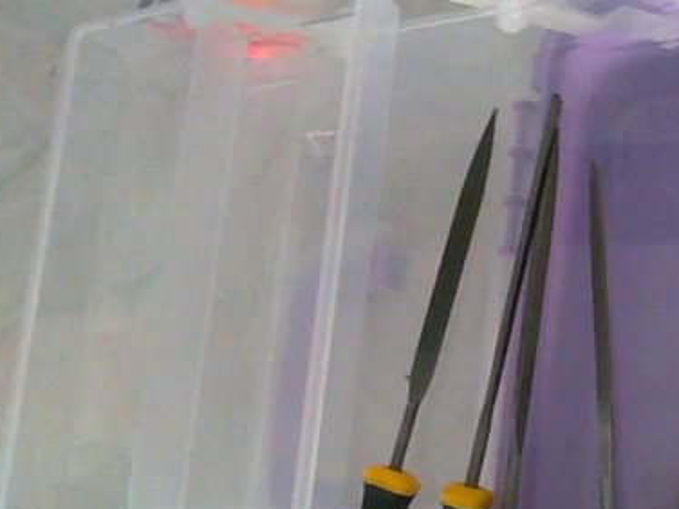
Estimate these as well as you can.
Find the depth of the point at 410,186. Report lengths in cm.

32.1 cm

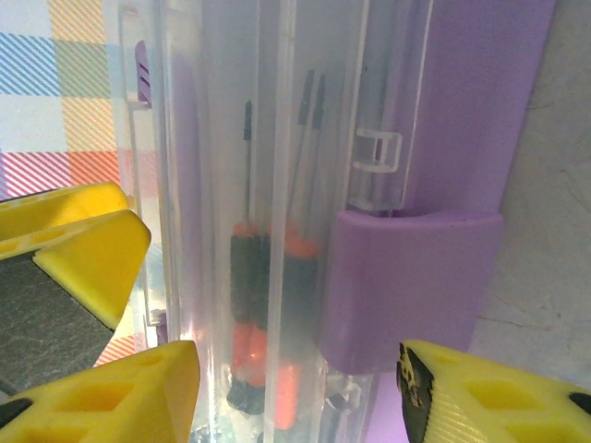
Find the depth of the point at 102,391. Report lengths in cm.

7.0 cm

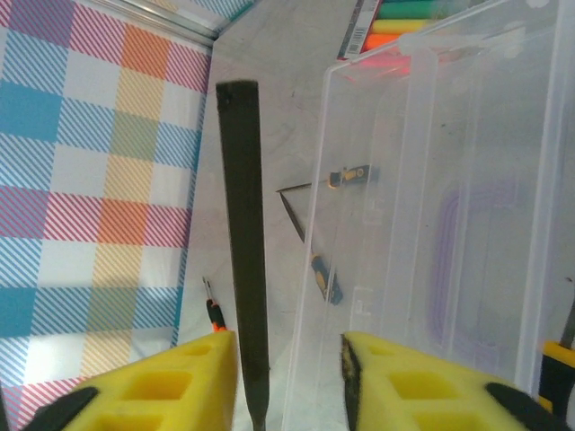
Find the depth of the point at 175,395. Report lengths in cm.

7.1 cm

